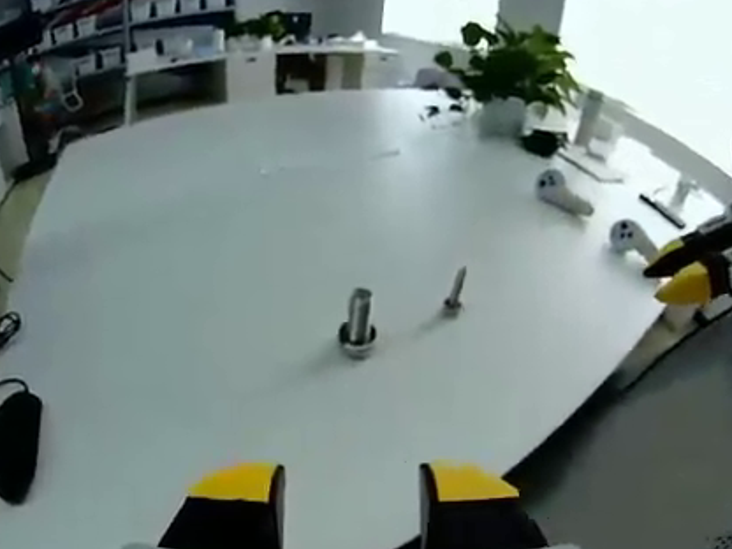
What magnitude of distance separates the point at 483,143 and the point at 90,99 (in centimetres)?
534.6

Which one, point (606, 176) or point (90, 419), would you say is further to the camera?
point (606, 176)

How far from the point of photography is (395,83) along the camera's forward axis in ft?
10.961

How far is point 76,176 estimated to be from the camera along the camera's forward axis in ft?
2.034

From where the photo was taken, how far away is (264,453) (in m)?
0.253

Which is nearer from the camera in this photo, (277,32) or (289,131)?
(289,131)

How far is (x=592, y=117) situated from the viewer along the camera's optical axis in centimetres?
98.8

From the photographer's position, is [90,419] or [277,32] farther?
[277,32]

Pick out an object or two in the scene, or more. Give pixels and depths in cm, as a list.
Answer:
- thinner threaded stud (454, 291): 39.2 cm
- thicker stud (358, 319): 31.1 cm
- white table (217, 206): 52.7 cm
- potted plant (519, 69): 83.8 cm

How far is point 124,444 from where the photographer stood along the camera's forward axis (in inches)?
9.24

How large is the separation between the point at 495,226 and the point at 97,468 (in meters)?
0.588

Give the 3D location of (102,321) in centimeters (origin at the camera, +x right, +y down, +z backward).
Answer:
(-28.6, 4.6, -33.1)

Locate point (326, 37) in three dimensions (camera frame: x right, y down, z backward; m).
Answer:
(-0.373, -2.449, -3.272)

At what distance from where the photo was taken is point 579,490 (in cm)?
23.9

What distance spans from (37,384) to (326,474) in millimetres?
306

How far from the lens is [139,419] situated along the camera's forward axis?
0.838ft

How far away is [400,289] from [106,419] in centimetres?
33.0

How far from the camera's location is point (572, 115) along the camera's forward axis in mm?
1114
